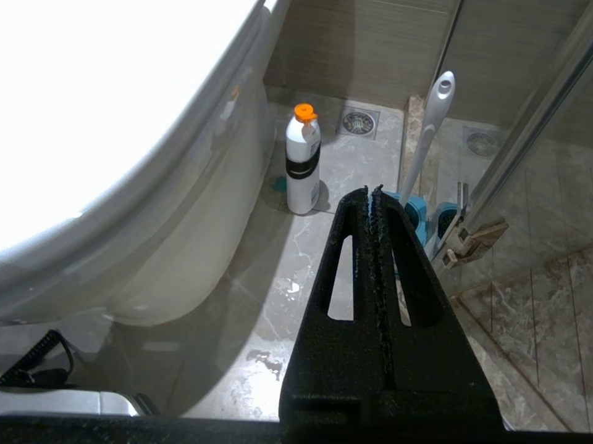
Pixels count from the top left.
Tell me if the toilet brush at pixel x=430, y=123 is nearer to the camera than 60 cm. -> yes
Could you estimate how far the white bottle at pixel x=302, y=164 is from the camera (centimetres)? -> ~65.4 cm
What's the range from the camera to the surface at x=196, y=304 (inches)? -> ~28.2 in
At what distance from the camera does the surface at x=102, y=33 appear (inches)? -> ~16.9 in
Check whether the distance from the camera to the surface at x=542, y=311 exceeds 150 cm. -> no
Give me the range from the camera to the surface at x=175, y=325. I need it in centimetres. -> ~70.3 cm
